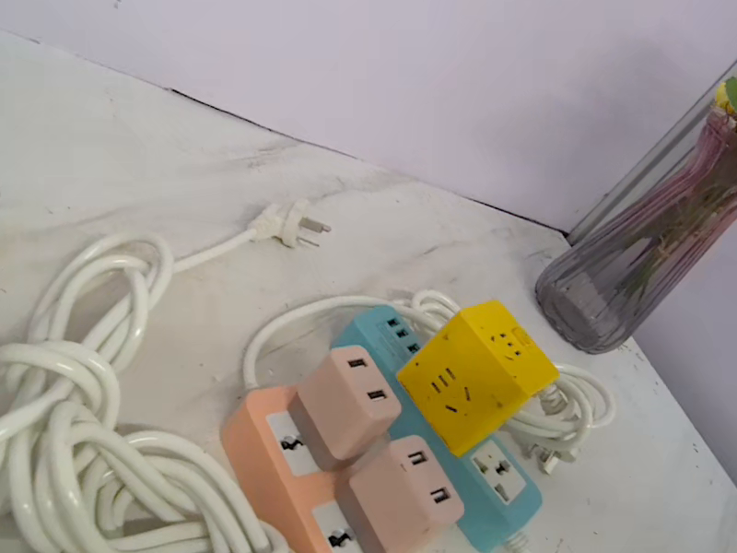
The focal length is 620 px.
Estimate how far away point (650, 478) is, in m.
0.548
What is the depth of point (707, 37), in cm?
65.7
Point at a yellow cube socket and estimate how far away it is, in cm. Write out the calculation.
Location: (485, 367)
Endpoints: (424, 416), (525, 331)
Apparent size = √((525 - 424)² + (416 - 331)²) = 132 px
Physical size ≈ 7.8 cm
Distance from the camera = focal length · physical size / apparent size = 620 · 7.8 / 132 = 36.6 cm
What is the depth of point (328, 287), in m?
0.475
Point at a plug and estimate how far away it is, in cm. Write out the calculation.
Location: (398, 494)
Endpoints: (354, 526), (443, 473)
Apparent size = √((443 - 354)² + (526 - 473)²) = 104 px
Physical size ≈ 4.9 cm
Distance from the camera = focal length · physical size / apparent size = 620 · 4.9 / 104 = 29.2 cm
